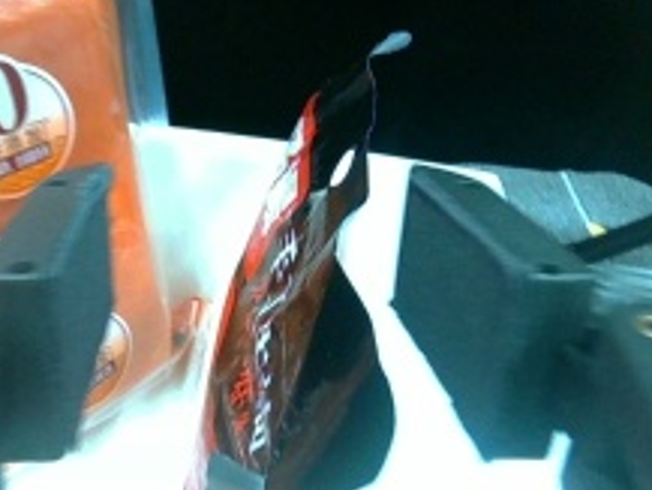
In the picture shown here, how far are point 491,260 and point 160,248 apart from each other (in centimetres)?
15.8

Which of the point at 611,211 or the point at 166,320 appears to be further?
the point at 611,211

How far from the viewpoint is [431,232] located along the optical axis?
0.104 metres

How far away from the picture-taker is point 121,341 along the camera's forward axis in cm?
20.8

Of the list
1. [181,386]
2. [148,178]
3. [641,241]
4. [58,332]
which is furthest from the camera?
[641,241]

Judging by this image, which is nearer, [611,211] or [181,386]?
[181,386]

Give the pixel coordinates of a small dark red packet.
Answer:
(301, 338)

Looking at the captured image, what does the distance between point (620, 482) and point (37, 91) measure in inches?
5.75

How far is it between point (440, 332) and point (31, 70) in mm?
117

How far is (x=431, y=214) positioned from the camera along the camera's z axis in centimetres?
10.4

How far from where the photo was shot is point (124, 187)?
7.65 inches

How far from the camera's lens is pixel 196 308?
0.236m

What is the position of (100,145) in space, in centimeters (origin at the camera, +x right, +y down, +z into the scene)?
(-6.4, -2.8, 17.7)

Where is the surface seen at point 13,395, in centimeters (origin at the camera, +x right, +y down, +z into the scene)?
(-3.9, 1.9, 7.7)

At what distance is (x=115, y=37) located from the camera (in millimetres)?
170

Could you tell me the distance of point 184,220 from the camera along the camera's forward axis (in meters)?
0.226

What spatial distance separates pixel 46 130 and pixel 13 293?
100mm

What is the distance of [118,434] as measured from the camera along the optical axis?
224mm
